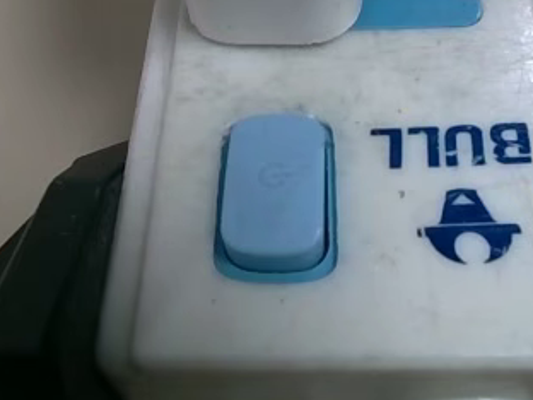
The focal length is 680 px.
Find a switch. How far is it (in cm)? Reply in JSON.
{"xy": [272, 214], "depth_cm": 7.1}
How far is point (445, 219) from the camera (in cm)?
7.3
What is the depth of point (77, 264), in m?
0.07
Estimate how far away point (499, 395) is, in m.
0.07
